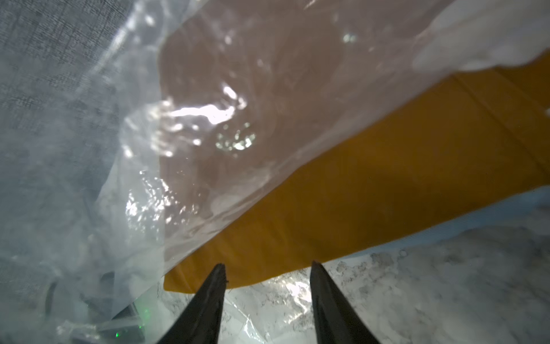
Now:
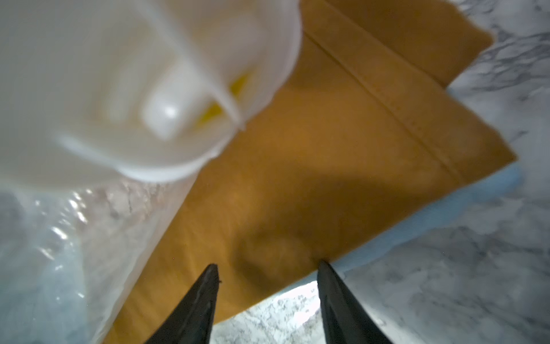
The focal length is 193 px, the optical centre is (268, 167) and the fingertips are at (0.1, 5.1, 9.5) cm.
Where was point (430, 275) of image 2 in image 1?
[487, 262]
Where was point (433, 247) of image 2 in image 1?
[494, 240]
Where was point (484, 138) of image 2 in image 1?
out of view
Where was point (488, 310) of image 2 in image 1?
[536, 295]
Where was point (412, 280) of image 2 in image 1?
[470, 264]
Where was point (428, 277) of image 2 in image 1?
[485, 263]
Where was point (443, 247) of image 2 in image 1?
[503, 241]
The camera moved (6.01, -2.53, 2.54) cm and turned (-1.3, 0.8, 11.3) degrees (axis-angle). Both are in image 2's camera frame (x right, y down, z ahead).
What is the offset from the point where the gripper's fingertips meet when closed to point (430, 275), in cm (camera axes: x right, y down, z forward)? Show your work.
Same point in image 1: (487, 262)
Lens distortion: small
Corrected for the turn = (487, 262) rotated by (1.3, -0.8, -11.3) degrees = (493, 212)
Parallax in x = 493 - 430 = 63 px
Pixels from centre = 493 - 268 = 225 px
Depth = (focal length · move right - pixels from centre · move ahead) / parallax = (193 · 6.01 - 225 · 2.54) / 63 = (1159.93 - 571.5) / 63 = 588.43 / 63 = 9.3 cm
Right of the camera ≈ 7.9 cm
Down from the camera ≈ 4.9 cm
Offset = (right, down, depth) - fingertips = (7.9, 4.9, 9.3) - (0.1, 5.1, 9.5) = (7.8, -0.2, -0.2) cm
Is that point where the fingertips would close? no
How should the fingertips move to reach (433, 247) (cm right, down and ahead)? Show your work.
Same point in image 1: (494, 240)
Lens distortion: small
Corrected for the turn = (494, 240) rotated by (1.3, -0.8, -11.3) degrees = (496, 190)
Parallax in x = 496 - 433 = 63 px
Pixels from centre = 496 - 268 = 228 px
Depth = (focal length · move right - pixels from centre · move ahead) / parallax = (193 · 6.01 - 228 · 2.54) / 63 = (1159.93 - 579.12) / 63 = 580.81 / 63 = 9.2 cm
Right of the camera ≈ 8.0 cm
Down from the camera ≈ 3.6 cm
Offset = (right, down, depth) - fingertips = (8.0, 3.6, 9.2) - (0.1, 5.1, 9.5) = (7.9, -1.5, -0.3) cm
Is that point where the fingertips would close? no
